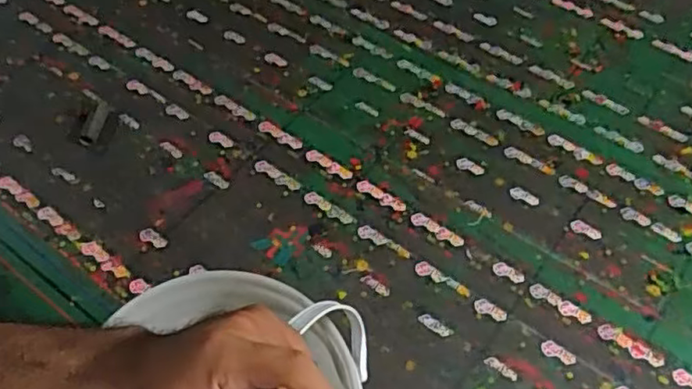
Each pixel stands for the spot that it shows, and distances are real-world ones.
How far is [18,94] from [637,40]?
2.916 ft

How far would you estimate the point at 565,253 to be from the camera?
69.5 cm

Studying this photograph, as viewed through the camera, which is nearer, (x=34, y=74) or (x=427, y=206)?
(x=427, y=206)

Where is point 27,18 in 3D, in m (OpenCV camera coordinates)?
(-0.482, -0.267, 0.925)

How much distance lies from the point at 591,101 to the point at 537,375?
1.331 feet

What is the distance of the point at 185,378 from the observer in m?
0.31

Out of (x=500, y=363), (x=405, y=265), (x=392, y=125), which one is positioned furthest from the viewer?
(x=392, y=125)

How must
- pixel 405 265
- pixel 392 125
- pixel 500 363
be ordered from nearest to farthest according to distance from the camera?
pixel 500 363 → pixel 405 265 → pixel 392 125

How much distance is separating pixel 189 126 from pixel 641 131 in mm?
584

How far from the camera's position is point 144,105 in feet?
2.66

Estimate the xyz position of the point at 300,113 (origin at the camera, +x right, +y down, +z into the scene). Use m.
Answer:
(-0.060, -0.106, 0.810)

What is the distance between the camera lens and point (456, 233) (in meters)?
0.71

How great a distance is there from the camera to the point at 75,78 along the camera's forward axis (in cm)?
83.9

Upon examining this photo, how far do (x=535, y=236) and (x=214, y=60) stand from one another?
1.613 feet

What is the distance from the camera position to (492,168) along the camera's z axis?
76.5 cm

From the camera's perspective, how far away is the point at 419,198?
734mm

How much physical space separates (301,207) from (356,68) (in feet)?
0.81

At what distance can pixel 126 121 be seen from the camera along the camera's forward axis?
79.0 cm

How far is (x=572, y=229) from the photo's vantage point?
0.72 m

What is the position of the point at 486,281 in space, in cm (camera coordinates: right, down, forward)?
(15.2, 9.4, 67.2)

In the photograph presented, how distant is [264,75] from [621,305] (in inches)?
20.85

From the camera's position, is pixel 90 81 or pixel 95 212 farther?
pixel 90 81
